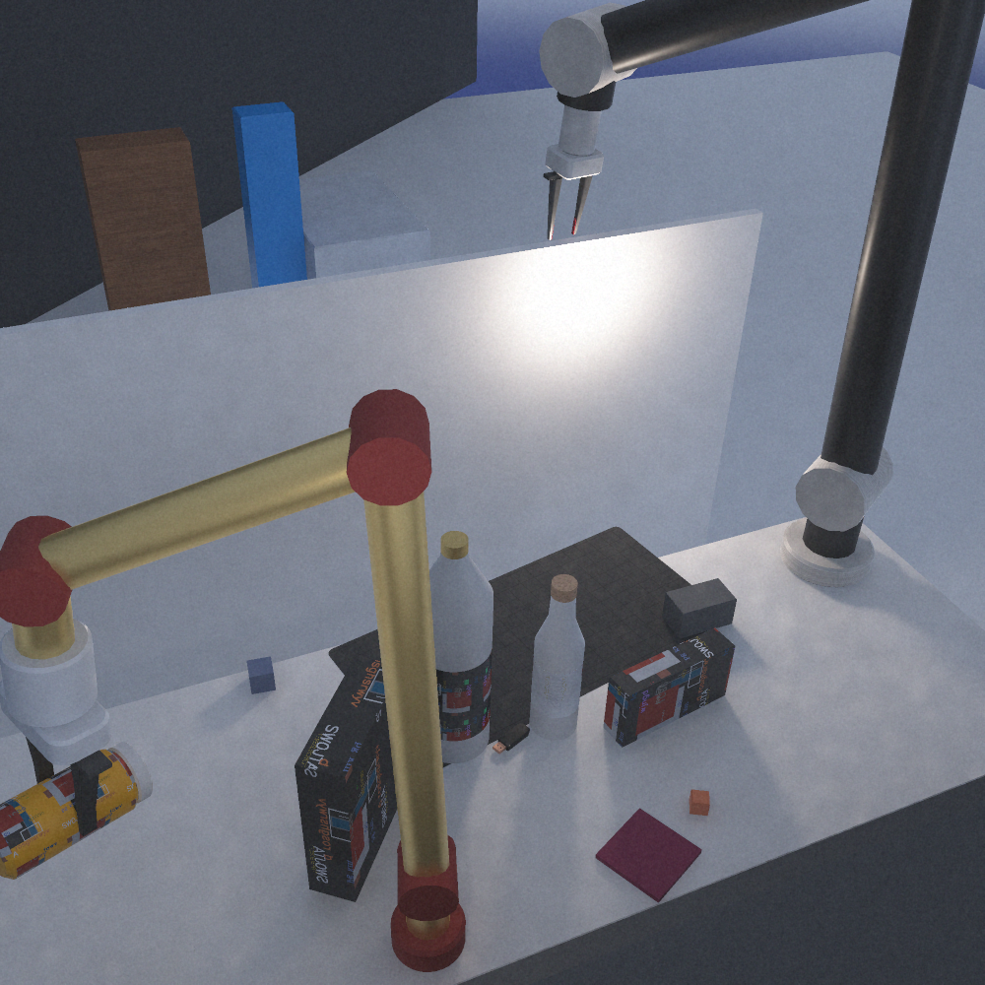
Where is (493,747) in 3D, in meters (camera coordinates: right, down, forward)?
(0.002, 0.311, 1.361)

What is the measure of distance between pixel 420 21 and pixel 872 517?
3.585 meters

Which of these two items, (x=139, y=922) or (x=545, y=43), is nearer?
(x=139, y=922)

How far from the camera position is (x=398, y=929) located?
1.129 m

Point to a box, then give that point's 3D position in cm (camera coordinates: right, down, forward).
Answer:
[347, 784], at (-14.1, 28.3, 108.2)

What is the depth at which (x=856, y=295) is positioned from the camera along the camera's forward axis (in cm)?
142.2

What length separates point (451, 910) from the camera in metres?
1.078

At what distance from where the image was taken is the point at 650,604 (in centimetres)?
158.8

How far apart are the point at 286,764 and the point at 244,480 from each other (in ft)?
2.113

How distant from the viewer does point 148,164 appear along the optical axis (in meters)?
3.056

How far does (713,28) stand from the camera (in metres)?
1.363

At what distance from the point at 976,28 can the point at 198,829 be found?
1.235 metres

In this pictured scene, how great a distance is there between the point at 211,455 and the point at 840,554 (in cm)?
93.9

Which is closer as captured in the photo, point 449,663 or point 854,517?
point 449,663

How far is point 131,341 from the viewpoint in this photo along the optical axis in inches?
59.67

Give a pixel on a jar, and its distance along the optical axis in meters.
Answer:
[54,811], 0.959 meters

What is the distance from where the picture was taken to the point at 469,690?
127.9 centimetres

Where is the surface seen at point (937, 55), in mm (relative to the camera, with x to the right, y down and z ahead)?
(488, -479, 1224)

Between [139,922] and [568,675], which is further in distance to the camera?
[568,675]
